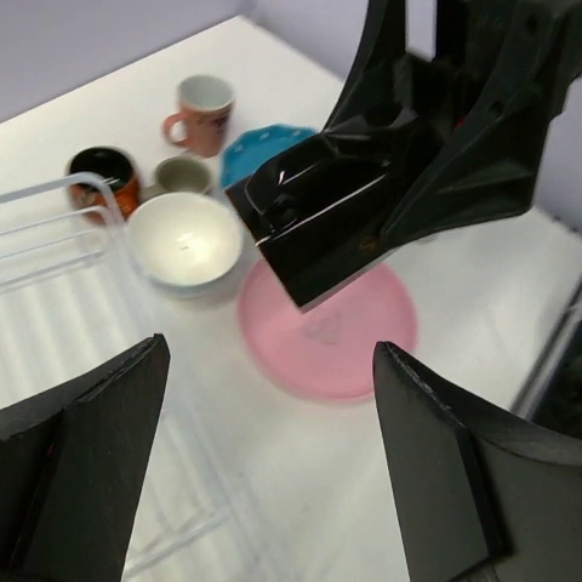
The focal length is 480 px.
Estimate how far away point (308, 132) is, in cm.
66.6
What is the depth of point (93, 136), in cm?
61.9
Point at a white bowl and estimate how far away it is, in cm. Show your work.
Location: (186, 237)
Opposite edges: (148, 201), (223, 276)
Size in pixels = sqrt((223 - 148)^2 + (276 - 201)^2) = 106 px
True size ≈ 11.1 cm
Depth = focal length * true size / size in pixels = 480 * 11.1 / 106 = 50.3 cm
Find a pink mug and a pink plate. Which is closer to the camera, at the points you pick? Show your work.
Pink mug: at (205, 96), depth ≈ 58.6 cm
Pink plate: at (315, 352), depth ≈ 50.9 cm
Depths: 50.9 < 58.6
Closer to the camera: pink plate
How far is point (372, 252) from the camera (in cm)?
24.5
